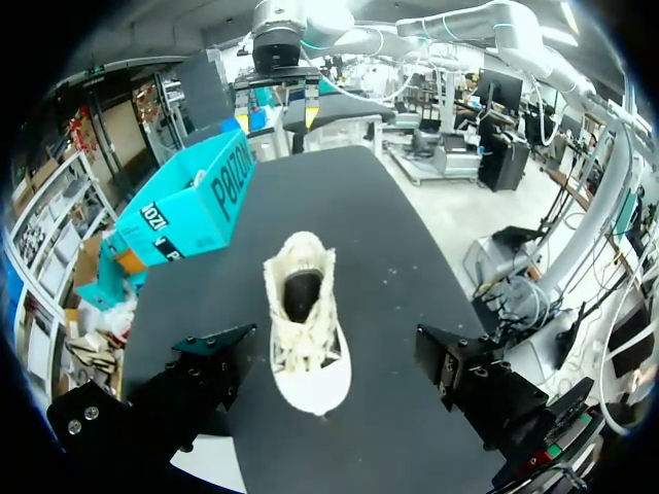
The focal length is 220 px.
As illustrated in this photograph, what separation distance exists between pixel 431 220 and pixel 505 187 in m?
1.12

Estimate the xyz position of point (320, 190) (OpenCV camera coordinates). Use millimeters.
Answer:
(-37, -155, 529)

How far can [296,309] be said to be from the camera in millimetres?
249

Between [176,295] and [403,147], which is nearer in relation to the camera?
[176,295]

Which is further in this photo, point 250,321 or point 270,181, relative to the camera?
point 270,181

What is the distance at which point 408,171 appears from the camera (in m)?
1.82

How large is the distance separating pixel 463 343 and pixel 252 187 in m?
0.63

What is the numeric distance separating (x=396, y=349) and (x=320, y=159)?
0.60 metres

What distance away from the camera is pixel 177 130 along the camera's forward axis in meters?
2.38

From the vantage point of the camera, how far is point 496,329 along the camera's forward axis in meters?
0.79

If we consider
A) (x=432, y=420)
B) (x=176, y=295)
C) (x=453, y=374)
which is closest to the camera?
(x=453, y=374)

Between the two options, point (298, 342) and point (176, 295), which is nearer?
point (298, 342)

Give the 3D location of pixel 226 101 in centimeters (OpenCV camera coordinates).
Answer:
(-82.0, -113.4, 117.9)

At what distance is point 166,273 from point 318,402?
448mm

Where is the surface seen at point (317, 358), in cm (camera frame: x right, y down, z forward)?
(-1.9, 11.0, 20.8)

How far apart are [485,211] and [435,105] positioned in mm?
2373

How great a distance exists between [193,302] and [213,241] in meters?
0.14

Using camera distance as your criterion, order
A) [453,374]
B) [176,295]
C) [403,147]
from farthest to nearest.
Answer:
[403,147] → [176,295] → [453,374]

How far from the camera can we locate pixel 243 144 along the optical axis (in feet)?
1.85

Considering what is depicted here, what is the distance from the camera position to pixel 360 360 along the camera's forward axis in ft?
0.85

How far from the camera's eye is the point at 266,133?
1189 millimetres

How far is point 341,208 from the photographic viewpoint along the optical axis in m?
0.47

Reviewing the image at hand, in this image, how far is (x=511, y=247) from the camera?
844 millimetres
